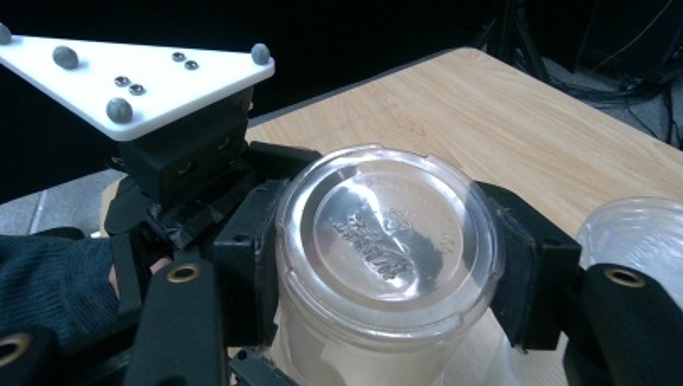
Question: How far is the spot at pixel (44, 172) from where the picture was taken (cm)?
Answer: 105.4

Question: How far does the spot at pixel (128, 161) lie from the point of view of this shot (cm)?
Answer: 13.6

Question: I wonder if the spot at pixel (564, 291) is further away from the camera than the spot at pixel (287, 128). Answer yes or no.
Answer: no

Question: is the spot at pixel (593, 173) closer than 16 cm to the camera
Answer yes or no.
Answer: no

Question: If I'm looking through this camera, how far away is the spot at pixel (163, 12) (cm)?
Answer: 103.3

Question: Estimate how far from the lens the spot at pixel (604, 130) is. Give it in cm.
Answer: 41.8

Question: How far would I have to move to get from the spot at pixel (593, 173) to the spot at pixel (163, 12) in a straight line (cm)?
Answer: 112.6

Question: So how far is the spot at pixel (287, 128) from the spot at pixel (44, 172) (cm)?
Answer: 95.4

